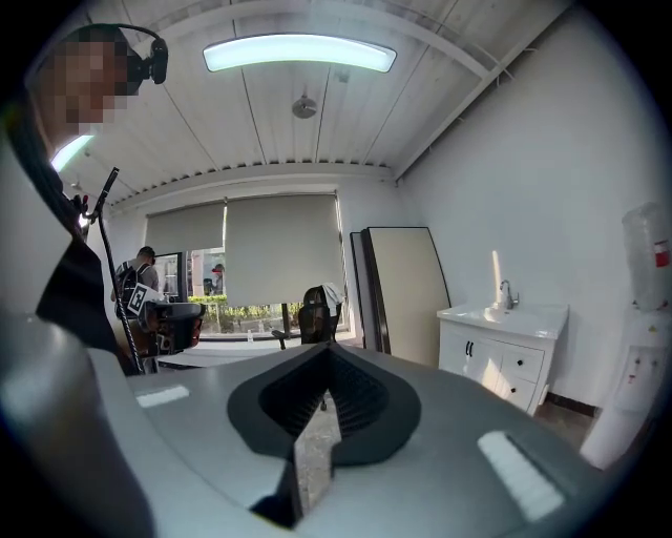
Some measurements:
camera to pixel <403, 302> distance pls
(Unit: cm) About 164.2 cm.
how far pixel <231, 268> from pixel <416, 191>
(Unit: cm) About 302.7 cm.
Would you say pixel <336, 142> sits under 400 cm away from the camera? Yes.
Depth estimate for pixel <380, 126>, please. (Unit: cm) About 154.3 cm.
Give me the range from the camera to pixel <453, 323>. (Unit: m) About 1.170 m.
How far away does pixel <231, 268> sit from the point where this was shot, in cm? About 213.2 cm.
